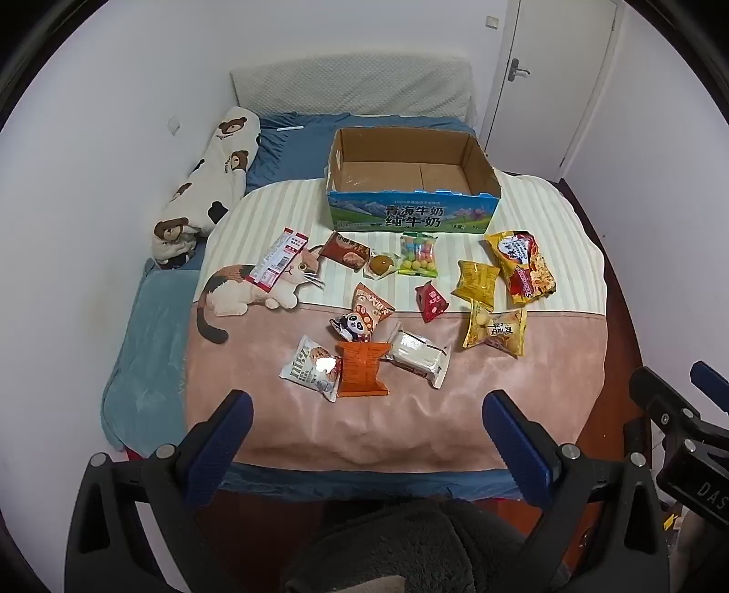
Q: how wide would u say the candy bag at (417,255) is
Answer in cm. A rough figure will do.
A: 7 cm
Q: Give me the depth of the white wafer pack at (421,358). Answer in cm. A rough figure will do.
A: 46 cm
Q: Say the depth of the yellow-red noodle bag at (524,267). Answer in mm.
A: 479 mm
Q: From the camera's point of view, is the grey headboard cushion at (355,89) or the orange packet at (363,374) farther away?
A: the grey headboard cushion
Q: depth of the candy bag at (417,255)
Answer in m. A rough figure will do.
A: 0.54 m
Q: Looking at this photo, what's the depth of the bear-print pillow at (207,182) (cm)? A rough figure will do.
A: 93 cm
